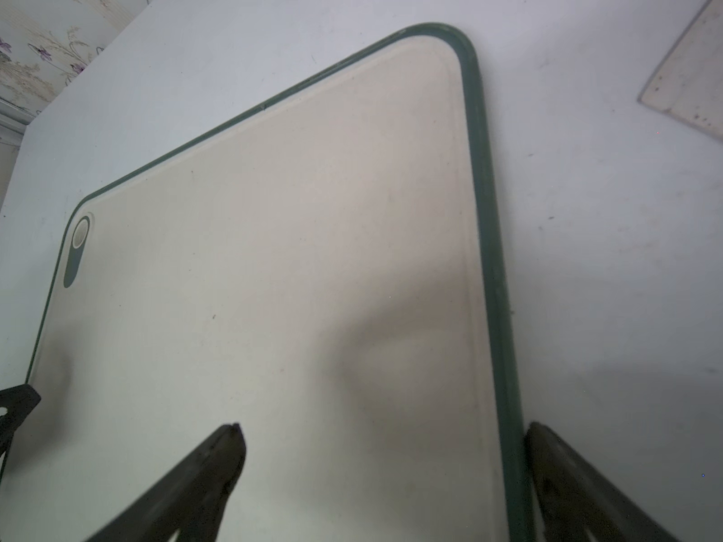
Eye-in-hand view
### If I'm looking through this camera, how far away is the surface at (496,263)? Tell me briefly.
4.3 inches.

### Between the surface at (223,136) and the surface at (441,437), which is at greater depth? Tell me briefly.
The more distant is the surface at (223,136).

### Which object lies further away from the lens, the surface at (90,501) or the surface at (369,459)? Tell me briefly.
That would be the surface at (90,501).

